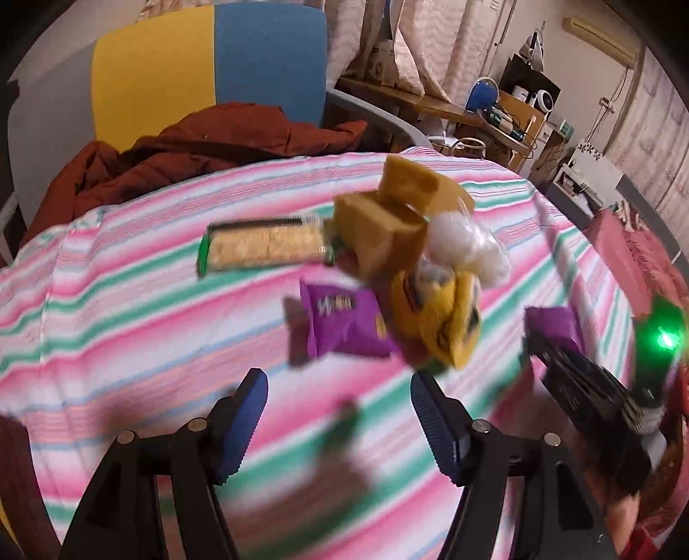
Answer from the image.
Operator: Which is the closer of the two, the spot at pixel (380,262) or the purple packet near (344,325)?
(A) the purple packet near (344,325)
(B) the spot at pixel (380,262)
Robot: A
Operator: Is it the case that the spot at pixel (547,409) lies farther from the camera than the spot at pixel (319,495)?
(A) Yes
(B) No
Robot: A
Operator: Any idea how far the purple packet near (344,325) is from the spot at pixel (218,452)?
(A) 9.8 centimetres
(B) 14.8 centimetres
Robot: A
